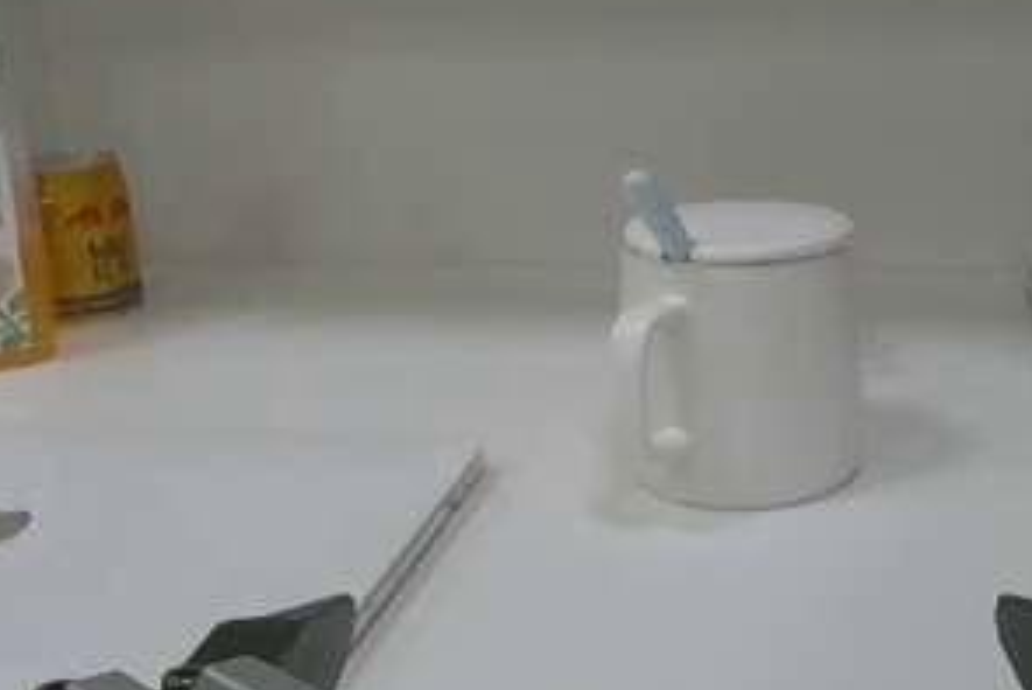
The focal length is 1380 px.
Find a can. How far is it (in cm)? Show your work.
Pixel: (85, 201)
Endpoints: (78, 155), (100, 308)
Size in pixels = √((100 - 78)² + (308 - 155)²) = 155 px
Physical size ≈ 8.6 cm
Distance = focal length · physical size / size in pixels = 1380 · 8.6 / 155 = 76.6 cm
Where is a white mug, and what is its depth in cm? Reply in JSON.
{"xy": [736, 411], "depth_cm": 48.2}
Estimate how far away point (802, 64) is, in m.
0.778
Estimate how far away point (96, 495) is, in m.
0.502
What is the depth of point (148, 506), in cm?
49.3
